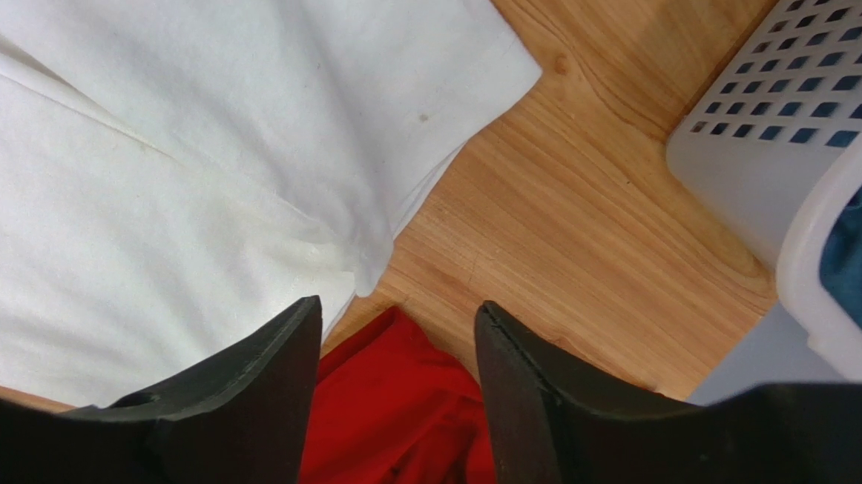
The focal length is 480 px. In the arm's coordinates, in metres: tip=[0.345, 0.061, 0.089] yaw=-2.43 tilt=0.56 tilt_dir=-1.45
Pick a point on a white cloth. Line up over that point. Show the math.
White cloth: at (199, 137)
Spot straight below the gripper: (344, 225)
Error right in the image: about -0.054 m
Error up in the image: about 0.044 m
Image right, in the arm's axes = (cos(yaw), sin(yaw)) = (cos(-2.43), sin(-2.43)) = (-0.757, -0.653)
Image up, in the arm's axes = (-sin(yaw), cos(yaw)) = (0.653, -0.757)
Move = error right * image right + error up * image up = -0.054 * (-0.757, -0.653) + 0.044 * (0.653, -0.757) = (0.070, 0.002) m
New position = tip + move = (0.345, 0.061) + (0.070, 0.002) = (0.415, 0.063) m
Distance to move = sqrt(0.070^2 + 0.002^2) = 0.070 m
Lined up before the move (within 0.02 m)? 0.070 >= 0.02, so no
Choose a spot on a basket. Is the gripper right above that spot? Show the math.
Basket: at (772, 152)
Spot straight below the gripper: (344, 225)
Error right in the image: about 0.149 m
Error up in the image: about 0.037 m
Image right, in the arm's axes = (cos(yaw), sin(yaw)) = (cos(-2.43), sin(-2.43)) = (-0.757, -0.653)
Image up, in the arm's axes = (-sin(yaw), cos(yaw)) = (0.653, -0.757)
Move = error right * image right + error up * image up = 0.149 * (-0.757, -0.653) + 0.037 * (0.653, -0.757) = (-0.089, -0.125) m
New position = tip + move = (0.345, 0.061) + (-0.089, -0.125) = (0.256, -0.064) m
Distance to move = sqrt((-0.089)^2 + (-0.125)^2) = 0.153 m
Lined up (within 0.02 m)? 0.153 >= 0.02, so no
